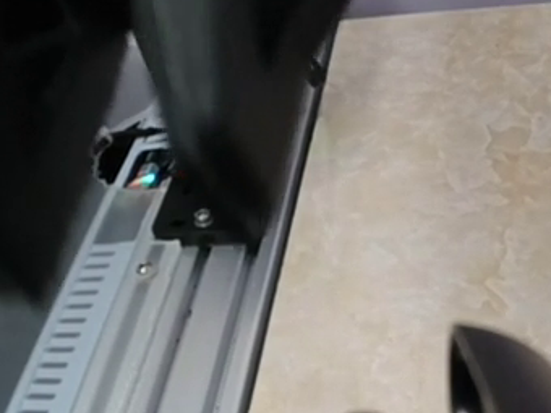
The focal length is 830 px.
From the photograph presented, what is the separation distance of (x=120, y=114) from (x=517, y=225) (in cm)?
33.1

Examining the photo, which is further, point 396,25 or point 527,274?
point 396,25

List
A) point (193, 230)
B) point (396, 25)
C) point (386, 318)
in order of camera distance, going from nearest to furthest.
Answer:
point (386, 318), point (193, 230), point (396, 25)

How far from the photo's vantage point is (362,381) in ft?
1.291

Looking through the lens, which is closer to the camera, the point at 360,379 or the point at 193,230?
the point at 360,379

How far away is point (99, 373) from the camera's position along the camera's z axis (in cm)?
43.3

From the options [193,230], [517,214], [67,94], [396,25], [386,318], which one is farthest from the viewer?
[396,25]

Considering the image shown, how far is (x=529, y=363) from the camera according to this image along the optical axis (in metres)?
0.094

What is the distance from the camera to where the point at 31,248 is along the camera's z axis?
8.4 cm

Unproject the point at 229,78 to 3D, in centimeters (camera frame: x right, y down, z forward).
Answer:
(-0.4, -1.1, 7.2)

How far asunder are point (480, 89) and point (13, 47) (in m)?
0.503

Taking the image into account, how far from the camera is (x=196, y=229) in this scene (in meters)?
0.495

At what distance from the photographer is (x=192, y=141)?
0.228 feet

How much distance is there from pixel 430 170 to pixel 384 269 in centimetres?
8.8

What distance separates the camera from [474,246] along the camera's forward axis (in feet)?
1.461

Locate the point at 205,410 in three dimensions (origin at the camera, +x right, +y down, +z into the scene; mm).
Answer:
(-35, 100, 401)

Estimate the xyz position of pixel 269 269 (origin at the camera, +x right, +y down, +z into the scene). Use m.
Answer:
(-0.003, 0.036, 0.469)

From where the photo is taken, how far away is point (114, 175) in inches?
22.79

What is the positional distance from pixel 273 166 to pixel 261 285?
0.383m

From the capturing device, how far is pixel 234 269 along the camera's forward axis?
1.556 feet

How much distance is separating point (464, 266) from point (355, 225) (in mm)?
74

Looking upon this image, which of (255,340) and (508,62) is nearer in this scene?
(255,340)

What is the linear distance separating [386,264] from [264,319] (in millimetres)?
73
